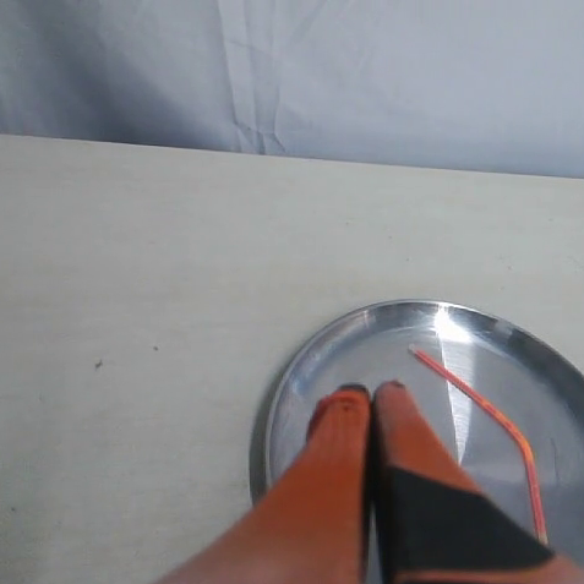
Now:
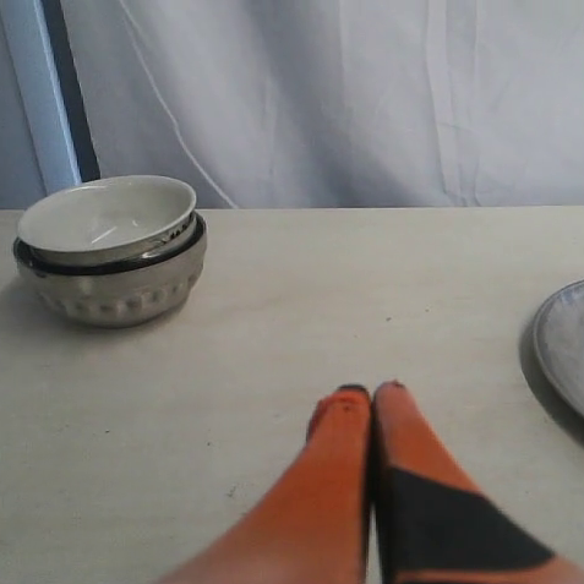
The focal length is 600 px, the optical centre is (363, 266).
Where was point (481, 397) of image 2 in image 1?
[185, 507]
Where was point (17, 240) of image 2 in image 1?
out of view
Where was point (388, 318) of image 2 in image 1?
[98, 360]
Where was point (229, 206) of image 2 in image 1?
out of view
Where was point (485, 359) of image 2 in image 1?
[208, 436]
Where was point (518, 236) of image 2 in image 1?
[305, 213]
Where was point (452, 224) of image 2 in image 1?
[230, 184]
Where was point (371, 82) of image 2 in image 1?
out of view
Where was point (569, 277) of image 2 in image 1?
[346, 288]
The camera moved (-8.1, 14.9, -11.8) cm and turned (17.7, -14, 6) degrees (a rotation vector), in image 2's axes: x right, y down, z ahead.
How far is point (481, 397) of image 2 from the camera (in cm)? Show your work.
In image 1: (185, 507)
Lens distortion: small
With the camera's turn undone = (185, 507) rotated by (-17.7, 14, -6) degrees = (358, 759)
Disparity in y = 759 - 397 = 362 px
Pixels from centre = 759 - 266 = 493 px
Depth = (focal length * move down - pixels from centre * move ahead) / disparity = (600 * 14.9 - 493 * (-11.8)) / 362 = (8940 - (-5817.4)) / 362 = 14757.4 / 362 = 40.8 cm
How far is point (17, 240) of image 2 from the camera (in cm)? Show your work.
In image 1: out of view, so can't triangulate
Depth ~ 44.2 cm
